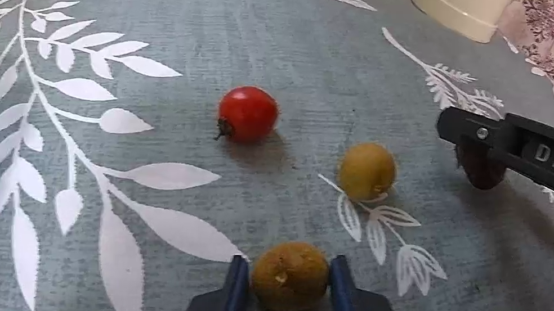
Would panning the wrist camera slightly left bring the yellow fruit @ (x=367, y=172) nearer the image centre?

no

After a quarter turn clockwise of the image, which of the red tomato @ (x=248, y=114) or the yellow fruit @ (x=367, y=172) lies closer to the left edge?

the yellow fruit

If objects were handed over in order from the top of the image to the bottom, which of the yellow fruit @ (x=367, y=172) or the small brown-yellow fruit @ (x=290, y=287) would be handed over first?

the yellow fruit

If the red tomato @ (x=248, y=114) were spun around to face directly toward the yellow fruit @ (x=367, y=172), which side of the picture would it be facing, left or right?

right

